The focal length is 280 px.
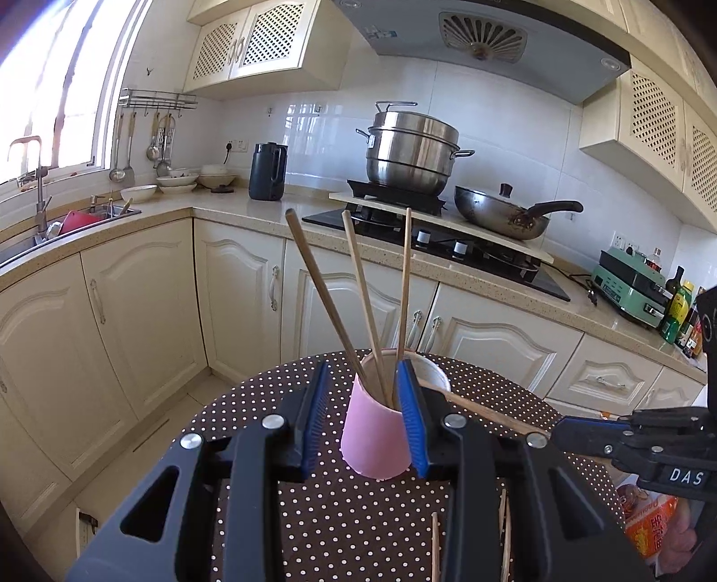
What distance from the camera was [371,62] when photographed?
0.883 m

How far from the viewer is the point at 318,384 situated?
0.104 meters

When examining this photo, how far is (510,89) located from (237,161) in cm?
141.2

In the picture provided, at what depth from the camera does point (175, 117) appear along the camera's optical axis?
3.039ft

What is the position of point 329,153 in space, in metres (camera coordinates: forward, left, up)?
(1.140, 0.144, 0.672)

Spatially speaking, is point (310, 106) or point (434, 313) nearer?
point (434, 313)

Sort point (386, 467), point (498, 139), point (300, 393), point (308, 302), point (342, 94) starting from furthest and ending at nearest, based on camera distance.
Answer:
1. point (342, 94)
2. point (498, 139)
3. point (308, 302)
4. point (386, 467)
5. point (300, 393)

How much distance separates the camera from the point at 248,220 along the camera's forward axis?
0.713 m

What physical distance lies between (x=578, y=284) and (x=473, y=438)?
105.3 centimetres

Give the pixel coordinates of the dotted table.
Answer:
(278,390)

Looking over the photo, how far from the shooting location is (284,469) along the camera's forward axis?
0.213 feet

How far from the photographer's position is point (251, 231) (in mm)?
729

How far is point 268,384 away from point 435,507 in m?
0.241

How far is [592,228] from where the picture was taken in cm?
84.6

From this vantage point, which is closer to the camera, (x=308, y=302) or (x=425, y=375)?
(x=425, y=375)

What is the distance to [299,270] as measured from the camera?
28.51 inches

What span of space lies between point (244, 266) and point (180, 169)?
769mm

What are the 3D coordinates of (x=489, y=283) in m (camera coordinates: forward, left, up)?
(0.560, -0.283, 0.035)
